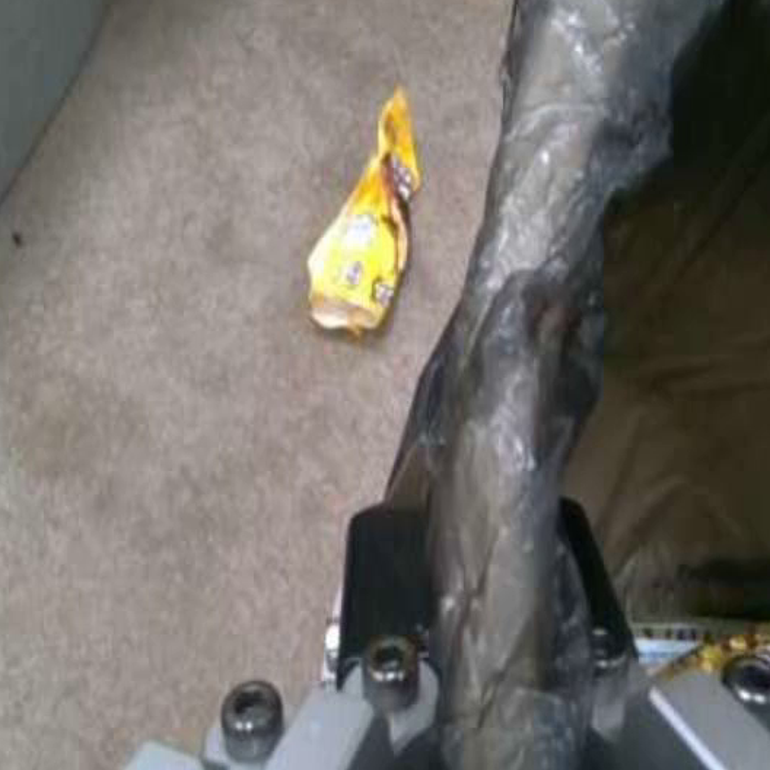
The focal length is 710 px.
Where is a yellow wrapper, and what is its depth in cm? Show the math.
Pixel: (358, 260)
Edge pixels: (326, 326), (415, 147)
Apparent size = sqrt((415 - 326)^2 + (326 - 147)^2) = 200 px
True size: about 16.3 cm
Distance = focal length * true size / apparent size = 710 * 16.3 / 200 = 57.9 cm
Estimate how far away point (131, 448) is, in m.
0.51
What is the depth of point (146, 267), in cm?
58.5
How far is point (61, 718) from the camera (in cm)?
42.6
